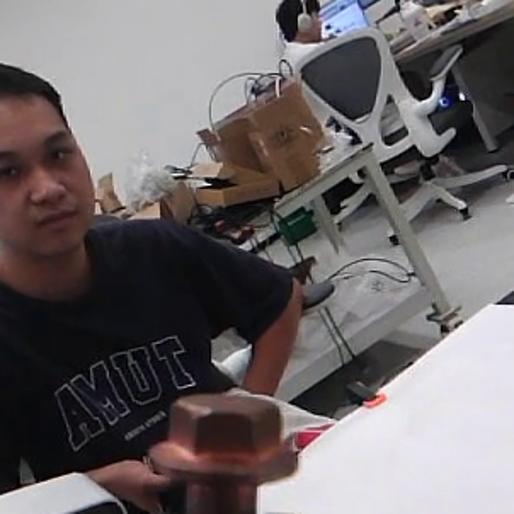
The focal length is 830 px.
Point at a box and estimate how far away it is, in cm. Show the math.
Location: (251, 186)
Edges: (205, 185), (279, 185)
Apparent span = 279 - 205 = 74 px
Actual span ~ 20.3 cm
Depth = focal length * actual span / apparent span = 830 * 20.3 / 74 = 227.7 cm
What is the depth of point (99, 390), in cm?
117.1
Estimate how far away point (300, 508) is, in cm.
66.9
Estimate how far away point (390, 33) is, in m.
3.605
